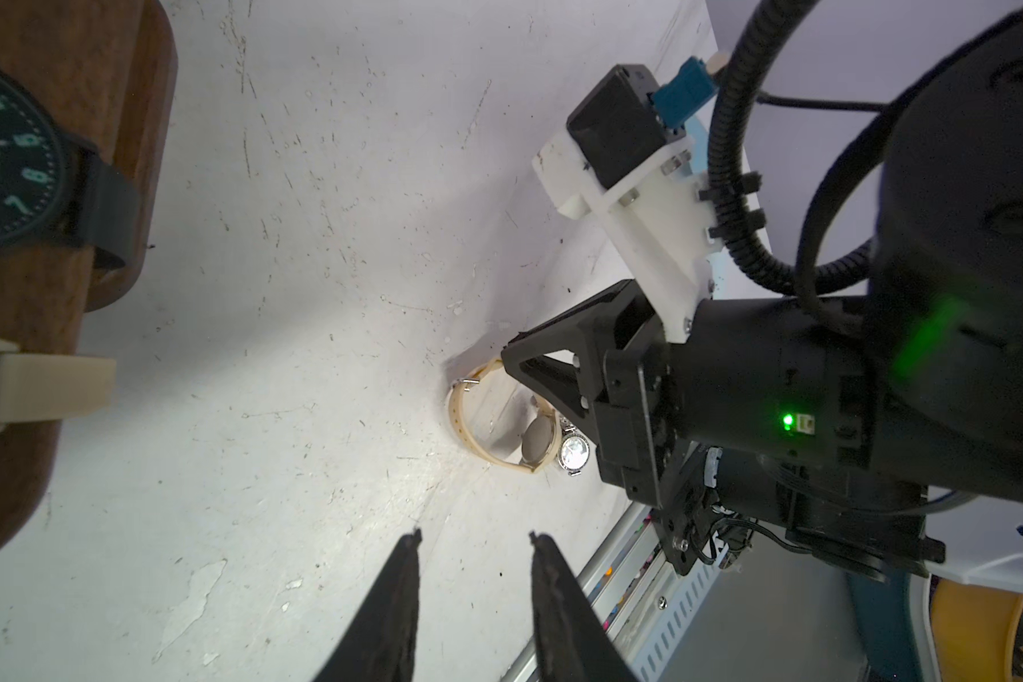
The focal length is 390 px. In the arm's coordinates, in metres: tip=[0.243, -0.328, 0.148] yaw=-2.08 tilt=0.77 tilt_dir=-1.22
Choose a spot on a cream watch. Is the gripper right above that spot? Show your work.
Cream watch: pixel (45, 389)
Spot straight below the gripper: (351, 460)
Offset right in the image: about -0.091 m
Offset up in the image: about 0.040 m
Image right, in the arm's axes = (cos(yaw), sin(yaw)) = (cos(-2.08), sin(-2.08)) = (-0.487, -0.873)
Image up, in the arm's axes = (-sin(yaw), cos(yaw)) = (0.873, -0.487)
Move = offset right * image right + offset up * image up = -0.091 * (-0.487, -0.873) + 0.040 * (0.873, -0.487) = (0.079, 0.060) m
New position = tip + move = (0.243, -0.328) + (0.079, 0.060) = (0.322, -0.268) m
Distance to move = sqrt(0.079^2 + 0.060^2) = 0.099 m
Lined up (within 0.02 m)? 0.099 >= 0.02, so no
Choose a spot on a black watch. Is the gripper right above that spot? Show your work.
Black watch: pixel (30, 182)
Spot straight below the gripper: (351, 460)
Offset right in the image: about -0.094 m
Offset up in the image: about 0.083 m
Image right, in the arm's axes = (cos(yaw), sin(yaw)) = (cos(-2.08), sin(-2.08)) = (-0.487, -0.873)
Image up, in the arm's axes = (-sin(yaw), cos(yaw)) = (0.873, -0.487)
Move = offset right * image right + offset up * image up = -0.094 * (-0.487, -0.873) + 0.083 * (0.873, -0.487) = (0.118, 0.042) m
New position = tip + move = (0.243, -0.328) + (0.118, 0.042) = (0.361, -0.286) m
Distance to move = sqrt(0.118^2 + 0.042^2) = 0.125 m
Lined up (within 0.02 m)? 0.125 >= 0.02, so no
